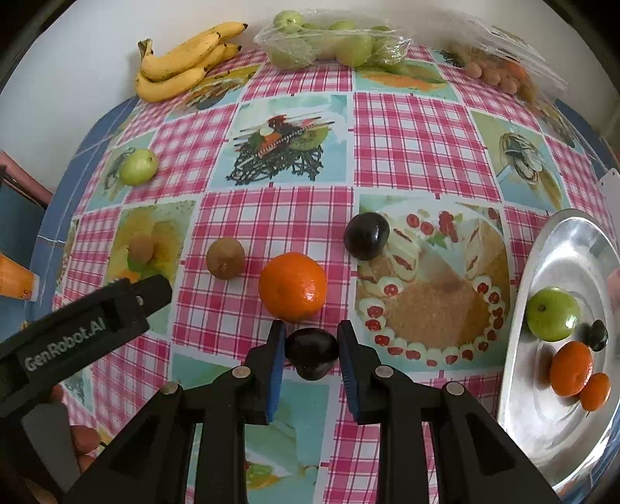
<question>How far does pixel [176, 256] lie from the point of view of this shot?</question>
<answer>Its depth is about 0.168 m.</answer>
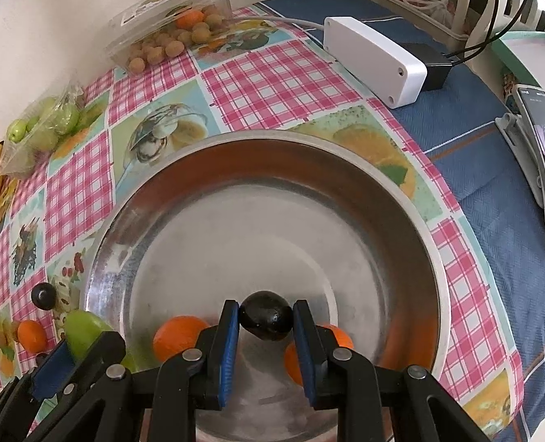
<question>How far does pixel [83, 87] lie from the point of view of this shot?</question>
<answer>Its depth is about 0.306 m.</answer>
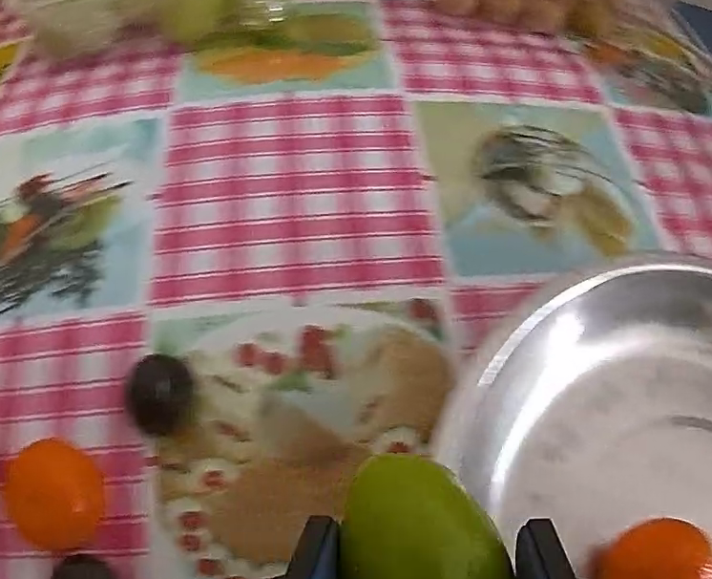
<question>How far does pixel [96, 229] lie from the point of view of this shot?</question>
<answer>Its depth is about 0.248 m.</answer>
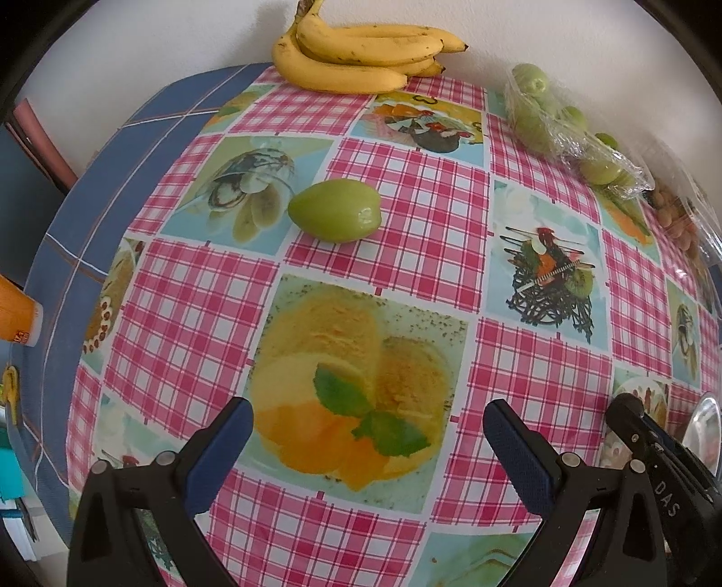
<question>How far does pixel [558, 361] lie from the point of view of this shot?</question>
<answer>Its depth is about 0.146 m.</answer>
